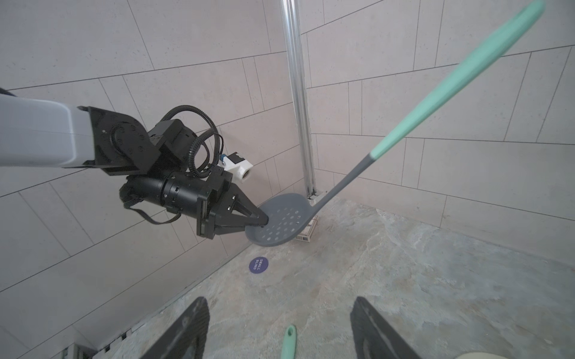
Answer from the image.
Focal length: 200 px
The blue disc — depth, in mm? Answer in JSON.
=> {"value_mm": 508}
Relative to the gripper, how far over to the left or right is the blue disc, in mm? Answer in JSON. Count left as positive.
=> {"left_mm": 53}
